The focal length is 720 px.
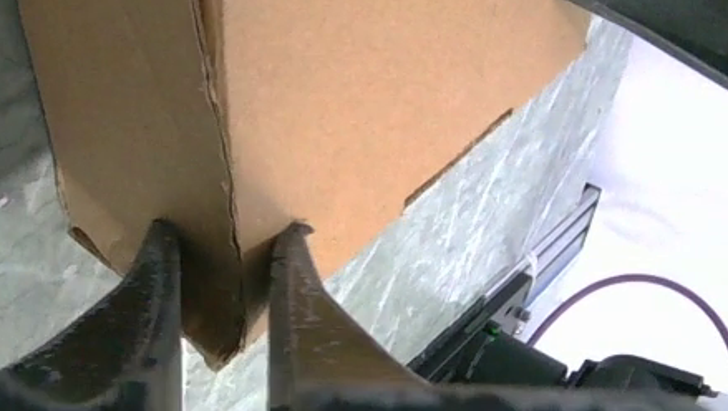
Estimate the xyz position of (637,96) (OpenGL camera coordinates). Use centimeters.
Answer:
(25.3, 10.3, -70.2)

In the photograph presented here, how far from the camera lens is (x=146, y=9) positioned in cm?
10.5

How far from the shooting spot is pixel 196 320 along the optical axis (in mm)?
93

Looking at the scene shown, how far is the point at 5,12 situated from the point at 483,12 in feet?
0.360

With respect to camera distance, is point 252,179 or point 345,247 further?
point 345,247

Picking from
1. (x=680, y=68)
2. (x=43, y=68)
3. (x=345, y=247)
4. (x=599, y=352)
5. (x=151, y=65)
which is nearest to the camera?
(x=151, y=65)

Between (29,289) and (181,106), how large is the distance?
85mm

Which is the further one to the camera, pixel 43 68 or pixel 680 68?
pixel 680 68

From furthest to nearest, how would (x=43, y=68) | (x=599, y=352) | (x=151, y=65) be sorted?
(x=599, y=352), (x=43, y=68), (x=151, y=65)

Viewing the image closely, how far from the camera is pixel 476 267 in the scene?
497 millimetres

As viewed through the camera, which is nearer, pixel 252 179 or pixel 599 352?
pixel 252 179

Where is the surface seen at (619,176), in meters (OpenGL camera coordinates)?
(0.246, 0.030, -0.737)

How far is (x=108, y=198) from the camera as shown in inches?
5.82

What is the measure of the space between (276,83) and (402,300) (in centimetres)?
29.1

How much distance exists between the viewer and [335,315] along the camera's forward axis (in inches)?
3.84

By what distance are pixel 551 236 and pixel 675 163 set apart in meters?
0.149

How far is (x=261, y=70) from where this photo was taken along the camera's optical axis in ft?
0.371

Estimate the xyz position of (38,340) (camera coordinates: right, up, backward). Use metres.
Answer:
(-0.085, -0.035, -0.179)

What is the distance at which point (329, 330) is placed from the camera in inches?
3.60

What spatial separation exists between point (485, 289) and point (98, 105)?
1.431ft

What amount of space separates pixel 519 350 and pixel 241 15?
1.479ft

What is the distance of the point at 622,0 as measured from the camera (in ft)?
0.736

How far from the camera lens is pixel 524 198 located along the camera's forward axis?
527 mm
